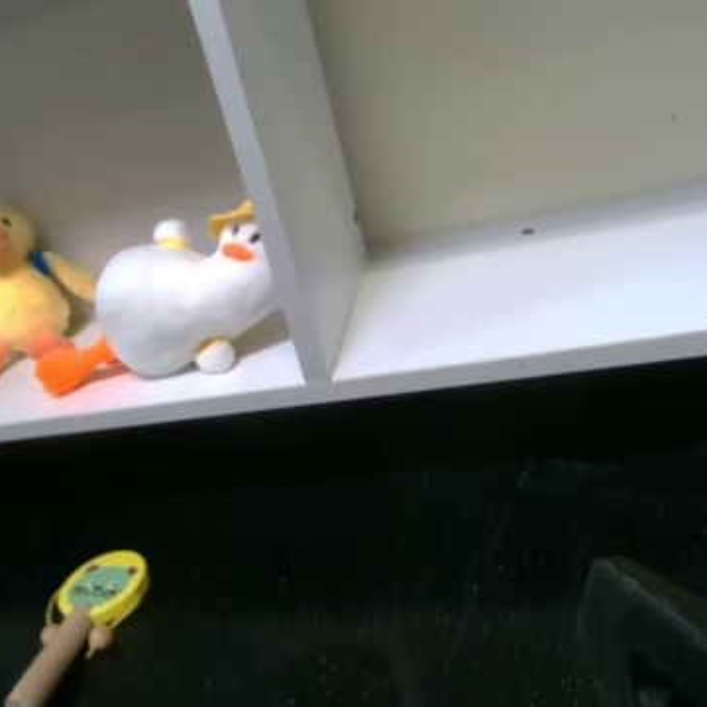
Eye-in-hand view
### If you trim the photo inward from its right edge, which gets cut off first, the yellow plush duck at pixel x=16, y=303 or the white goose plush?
the white goose plush

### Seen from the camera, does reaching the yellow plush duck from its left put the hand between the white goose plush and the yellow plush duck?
no

